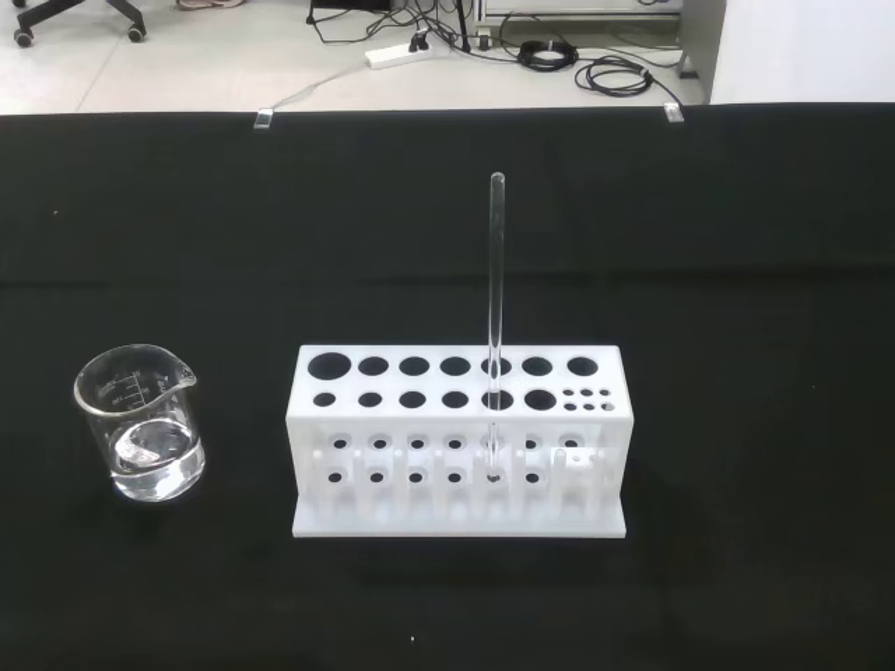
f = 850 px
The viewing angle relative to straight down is 48°.
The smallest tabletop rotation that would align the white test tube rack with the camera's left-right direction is 2°.
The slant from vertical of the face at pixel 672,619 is 90°.
